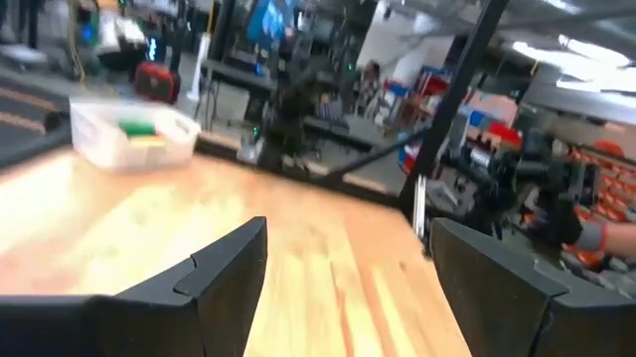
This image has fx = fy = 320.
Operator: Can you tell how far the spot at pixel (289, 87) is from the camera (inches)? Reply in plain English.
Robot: Close to 22.7 inches.
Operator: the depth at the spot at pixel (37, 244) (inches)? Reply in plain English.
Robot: I'd estimate 14.0 inches.
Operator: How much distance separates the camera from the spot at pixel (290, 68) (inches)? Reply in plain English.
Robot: It's about 22.3 inches away.
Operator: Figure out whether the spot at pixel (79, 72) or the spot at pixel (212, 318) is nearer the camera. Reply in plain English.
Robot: The spot at pixel (212, 318) is closer.
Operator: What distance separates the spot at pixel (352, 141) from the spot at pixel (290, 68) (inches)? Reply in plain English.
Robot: Roughly 21.0 inches.
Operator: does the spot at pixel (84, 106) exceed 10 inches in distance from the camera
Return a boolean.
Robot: True
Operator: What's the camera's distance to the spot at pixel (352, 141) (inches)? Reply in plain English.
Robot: Depth: 42.2 inches.
